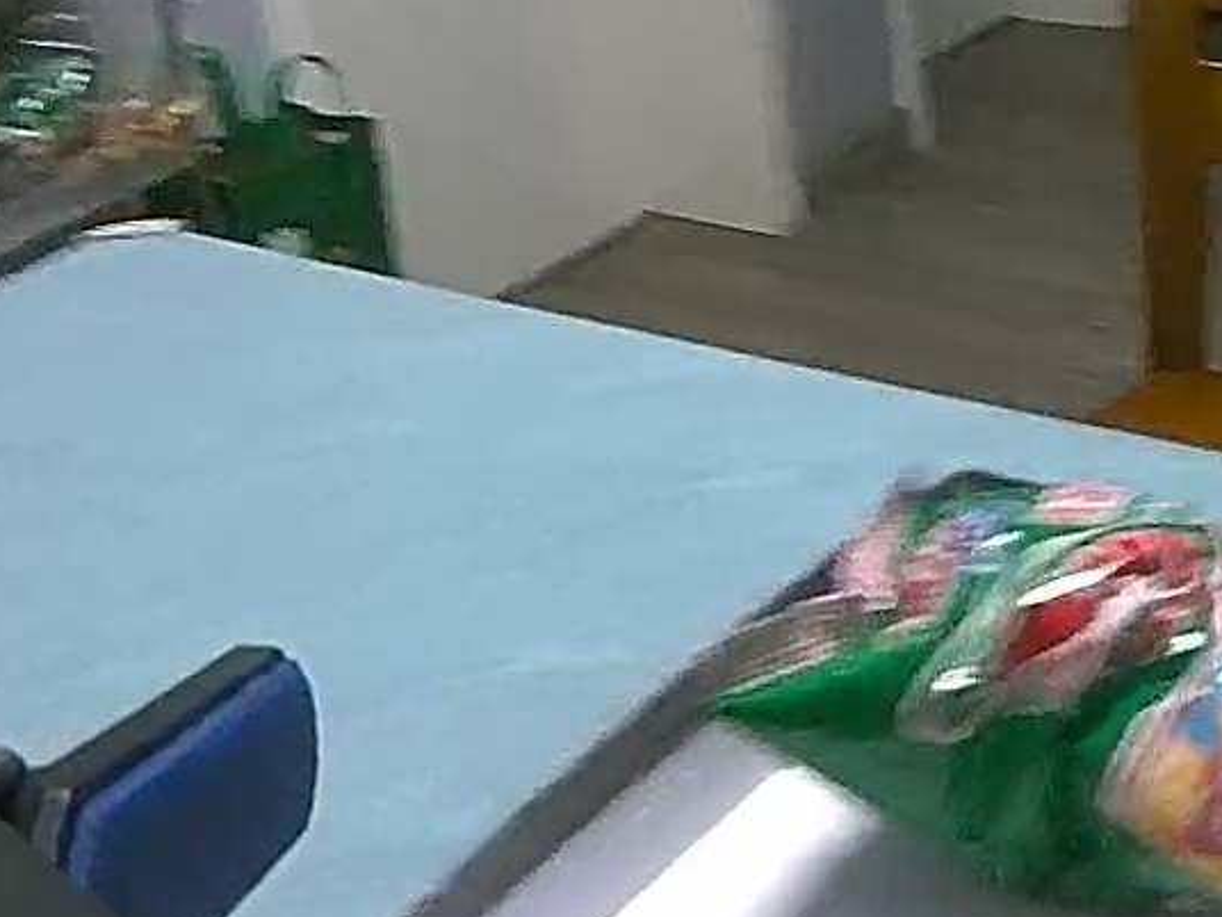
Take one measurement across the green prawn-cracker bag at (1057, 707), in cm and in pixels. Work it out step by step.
True size ≈ 8.2 cm
Edges: (1023, 898), (1098, 485)
Size in the image = √((1098 − 1023)² + (898 − 485)²) = 420 px
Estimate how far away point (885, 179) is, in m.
2.756
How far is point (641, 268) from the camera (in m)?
2.457
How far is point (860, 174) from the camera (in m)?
2.739
